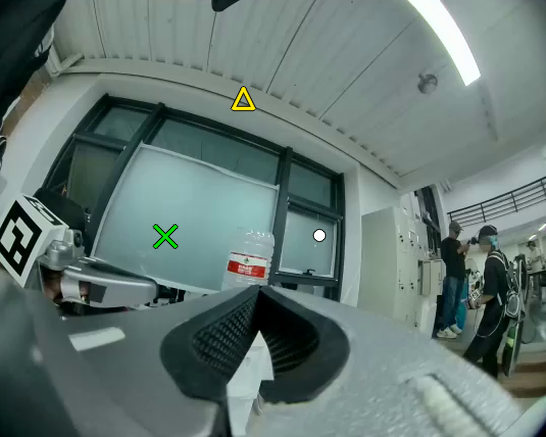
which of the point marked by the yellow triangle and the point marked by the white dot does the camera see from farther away the point marked by the white dot
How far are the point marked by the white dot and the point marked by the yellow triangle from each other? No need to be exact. 1.8 meters
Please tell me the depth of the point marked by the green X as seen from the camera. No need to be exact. 1.2 meters
